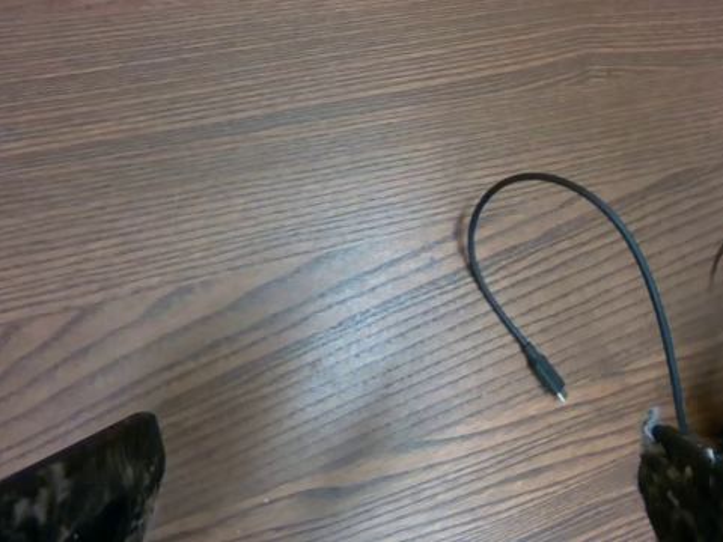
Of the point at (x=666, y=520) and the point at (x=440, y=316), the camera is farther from the point at (x=440, y=316).
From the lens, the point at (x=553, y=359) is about 30.1cm away.
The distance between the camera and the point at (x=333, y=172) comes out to 30.5cm.
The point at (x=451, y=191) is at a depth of 31.2cm.
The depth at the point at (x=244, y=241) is 29.1cm.
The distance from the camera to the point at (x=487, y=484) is 28.2cm.
